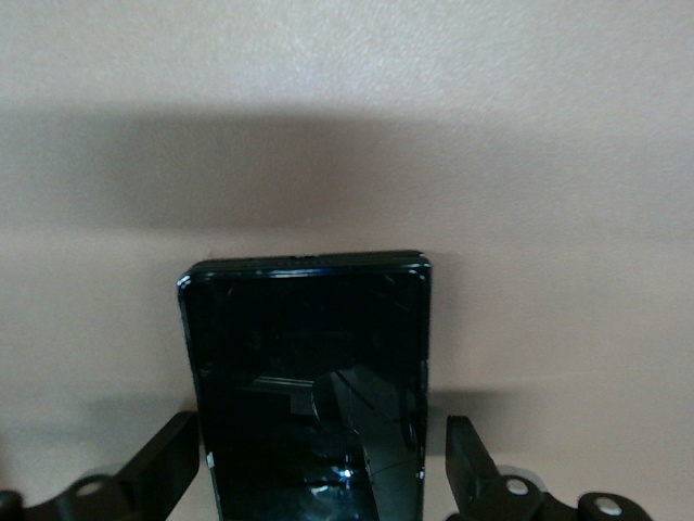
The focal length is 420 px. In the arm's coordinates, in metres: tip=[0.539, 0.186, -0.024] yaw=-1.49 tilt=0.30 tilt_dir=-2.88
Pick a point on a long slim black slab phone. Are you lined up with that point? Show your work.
Long slim black slab phone: at (304, 358)
Going straight down, the gripper lands at: (324, 424)
Offset right in the image ≈ -0.003 m
Offset up in the image ≈ 0.047 m
Image right, in the arm's axes = (cos(yaw), sin(yaw)) = (cos(-1.49), sin(-1.49)) = (0.081, -0.997)
Image up, in the arm's axes = (-sin(yaw), cos(yaw)) = (0.997, 0.081)
Move = offset right × image right + offset up × image up = -0.003 × (0.081, -0.997) + 0.047 × (0.997, 0.081) = (0.047, 0.007) m
Goal = tip + move = (0.539, 0.186) + (0.047, 0.007) = (0.586, 0.193) m
Distance to move = √(0.047² + 0.007²) = 0.048 m
Lined up (within 0.02 m)? 0.048 ≥ 0.02, so no
